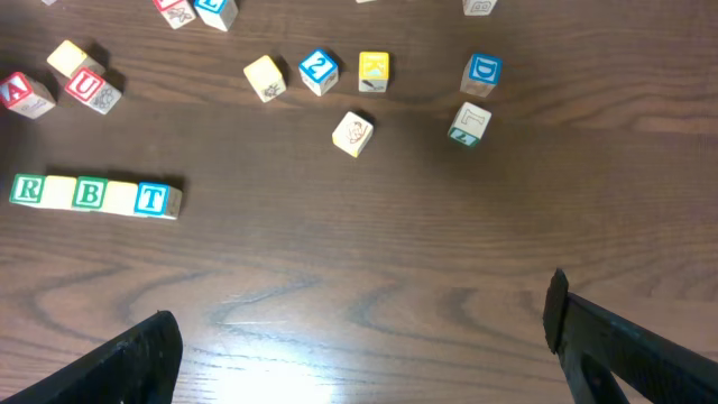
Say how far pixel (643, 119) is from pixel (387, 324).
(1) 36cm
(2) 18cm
1

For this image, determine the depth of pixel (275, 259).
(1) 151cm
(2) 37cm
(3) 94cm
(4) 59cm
2

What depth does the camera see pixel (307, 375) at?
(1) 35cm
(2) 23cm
1

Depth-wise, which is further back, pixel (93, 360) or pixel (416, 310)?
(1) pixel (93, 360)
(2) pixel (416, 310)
2

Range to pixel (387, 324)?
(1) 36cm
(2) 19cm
1

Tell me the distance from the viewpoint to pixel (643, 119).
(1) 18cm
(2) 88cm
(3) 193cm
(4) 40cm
4

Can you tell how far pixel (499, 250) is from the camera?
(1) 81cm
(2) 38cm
2

